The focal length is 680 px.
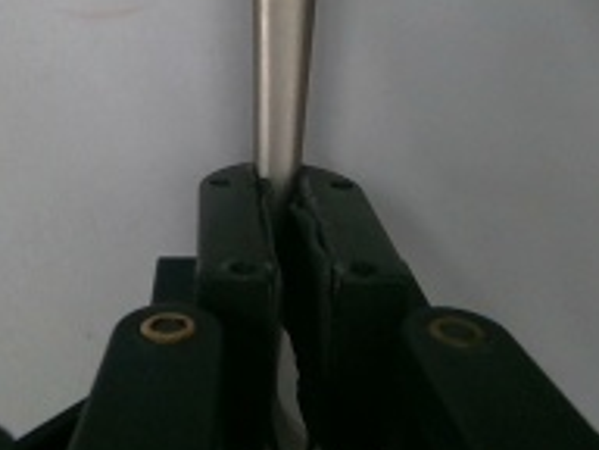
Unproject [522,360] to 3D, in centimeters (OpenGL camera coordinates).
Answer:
(2.1, -1.3, -6.9)

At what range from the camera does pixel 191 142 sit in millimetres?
108

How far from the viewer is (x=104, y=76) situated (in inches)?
4.10

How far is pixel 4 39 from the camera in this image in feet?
0.33

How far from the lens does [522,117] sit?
0.12 meters

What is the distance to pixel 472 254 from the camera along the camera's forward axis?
11.8 centimetres

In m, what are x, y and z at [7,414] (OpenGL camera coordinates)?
(-0.049, -0.032, -0.112)

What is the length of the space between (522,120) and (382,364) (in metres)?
0.06

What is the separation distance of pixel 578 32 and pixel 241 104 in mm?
56

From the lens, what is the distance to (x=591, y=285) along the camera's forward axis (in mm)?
122

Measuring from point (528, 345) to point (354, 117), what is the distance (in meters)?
0.05

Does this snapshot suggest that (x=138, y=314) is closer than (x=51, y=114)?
Yes

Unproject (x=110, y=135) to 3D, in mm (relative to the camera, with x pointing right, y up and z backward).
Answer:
(-31, 14, -106)

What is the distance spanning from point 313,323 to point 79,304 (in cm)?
4.7

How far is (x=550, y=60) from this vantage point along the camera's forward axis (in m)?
0.11

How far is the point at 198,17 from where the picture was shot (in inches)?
4.12

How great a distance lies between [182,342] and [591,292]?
8.2cm

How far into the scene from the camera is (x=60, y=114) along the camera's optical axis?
0.10 metres

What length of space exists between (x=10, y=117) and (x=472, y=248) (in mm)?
79

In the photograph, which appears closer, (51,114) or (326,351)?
(326,351)

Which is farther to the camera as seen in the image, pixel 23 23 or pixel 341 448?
pixel 23 23
